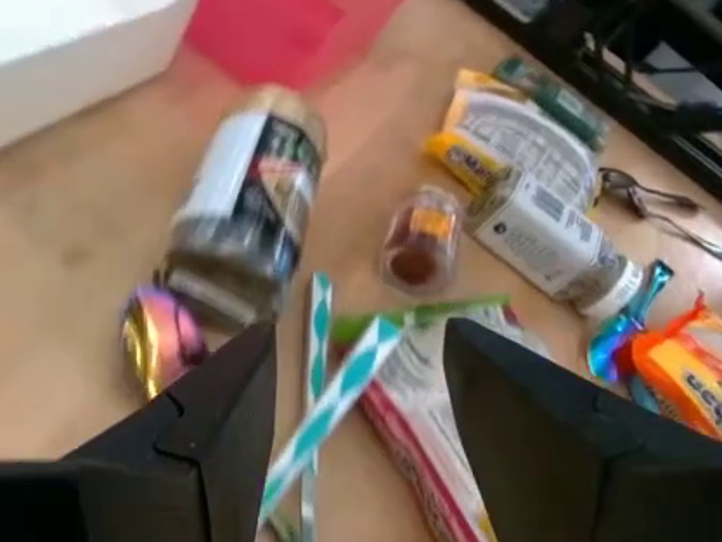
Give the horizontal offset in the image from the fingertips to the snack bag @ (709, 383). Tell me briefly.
Should be 22.8 centimetres right.

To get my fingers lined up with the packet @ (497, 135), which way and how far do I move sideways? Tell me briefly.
Approximately 12.1 centimetres right.

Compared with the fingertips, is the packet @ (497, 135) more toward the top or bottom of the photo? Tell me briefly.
The packet @ (497, 135) is closer to the top edge than the fingertips.

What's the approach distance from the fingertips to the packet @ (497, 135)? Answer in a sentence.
That'd be 28.8 centimetres.

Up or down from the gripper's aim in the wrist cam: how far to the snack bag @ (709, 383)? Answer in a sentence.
The snack bag @ (709, 383) is 13.7 centimetres down.

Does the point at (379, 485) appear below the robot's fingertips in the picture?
Yes.

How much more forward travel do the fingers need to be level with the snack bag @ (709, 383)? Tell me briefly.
About 18.3 centimetres, forward only.

